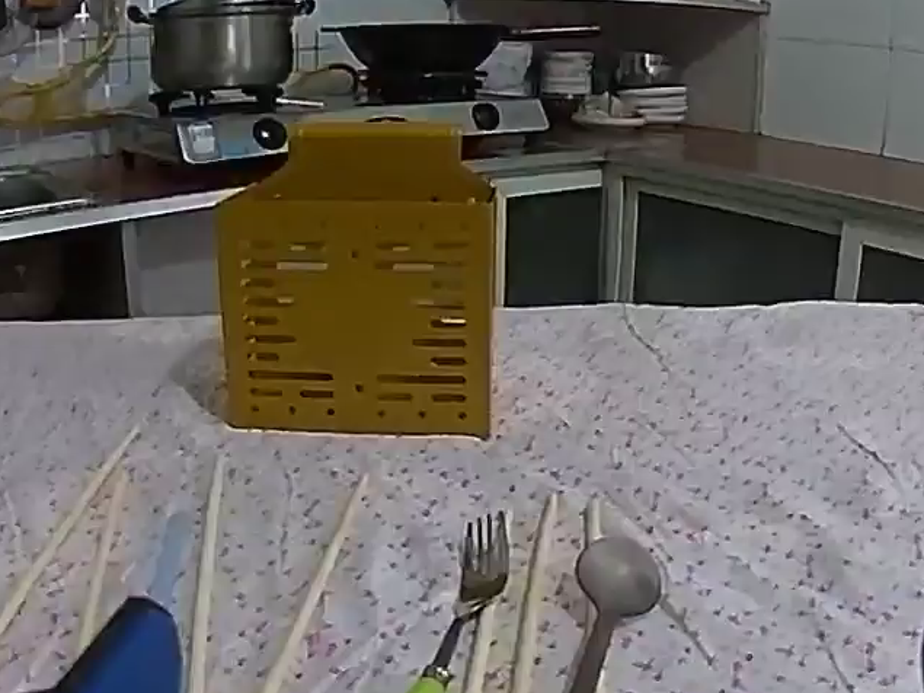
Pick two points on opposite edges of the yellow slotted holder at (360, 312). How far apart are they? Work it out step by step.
Real size ≈ 15.6 cm
Opposite edges: (218, 275), (500, 279)
Size in the image = √((500 - 218)² + (279 - 275)²) = 282 px
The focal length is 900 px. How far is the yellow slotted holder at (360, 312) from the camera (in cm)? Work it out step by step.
Distance from the camera = focal length × real size / size in the image = 900 × 15.6 / 282 = 49.8 cm
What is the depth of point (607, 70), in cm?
220.6
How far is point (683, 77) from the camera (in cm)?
219.9
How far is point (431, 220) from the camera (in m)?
0.464
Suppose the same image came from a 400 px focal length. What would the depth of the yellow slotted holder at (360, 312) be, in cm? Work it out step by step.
Distance from the camera = focal length × real size / size in the image = 400 × 15.6 / 282 = 22.1 cm
